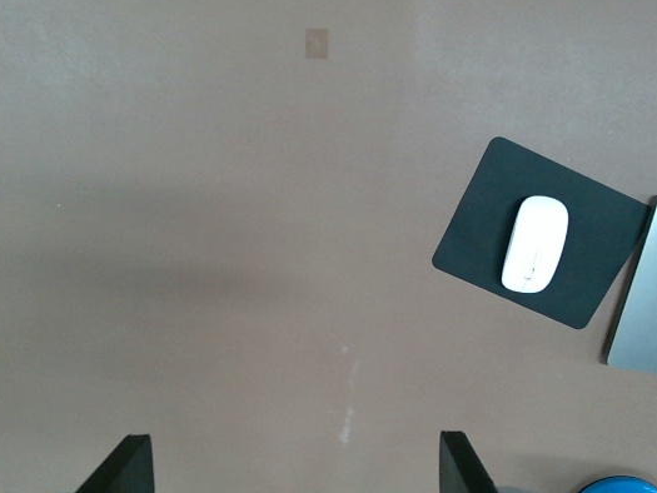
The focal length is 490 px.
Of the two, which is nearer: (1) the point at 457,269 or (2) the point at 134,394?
(1) the point at 457,269

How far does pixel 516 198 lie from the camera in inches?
21.51

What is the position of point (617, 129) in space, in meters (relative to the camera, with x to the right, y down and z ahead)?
(0.315, -0.127, 0.527)

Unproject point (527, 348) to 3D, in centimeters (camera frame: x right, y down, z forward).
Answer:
(24.3, 12.5, 58.8)

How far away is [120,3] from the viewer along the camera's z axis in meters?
0.51

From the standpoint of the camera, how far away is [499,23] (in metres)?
0.51

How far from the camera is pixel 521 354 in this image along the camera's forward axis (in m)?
0.59

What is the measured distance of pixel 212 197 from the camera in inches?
21.90

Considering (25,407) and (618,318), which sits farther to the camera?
(25,407)

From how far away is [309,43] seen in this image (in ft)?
1.69

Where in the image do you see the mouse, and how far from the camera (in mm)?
[537,243], 532 mm

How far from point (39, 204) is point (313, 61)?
0.36 metres

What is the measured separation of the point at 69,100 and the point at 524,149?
506mm

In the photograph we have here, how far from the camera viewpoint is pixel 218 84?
52.8 centimetres

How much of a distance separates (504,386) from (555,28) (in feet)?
1.35

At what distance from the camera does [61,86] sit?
0.53 meters

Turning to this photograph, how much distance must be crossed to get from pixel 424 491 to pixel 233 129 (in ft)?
1.72

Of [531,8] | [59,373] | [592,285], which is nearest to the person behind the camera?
[531,8]
